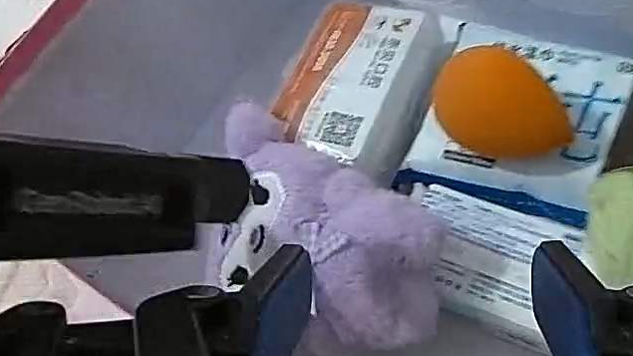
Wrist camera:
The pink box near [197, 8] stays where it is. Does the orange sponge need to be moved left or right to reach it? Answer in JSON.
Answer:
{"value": "left"}
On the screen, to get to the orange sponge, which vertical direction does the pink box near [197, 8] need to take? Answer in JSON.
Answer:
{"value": "down"}
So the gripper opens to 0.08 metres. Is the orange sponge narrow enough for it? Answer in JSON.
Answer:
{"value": true}
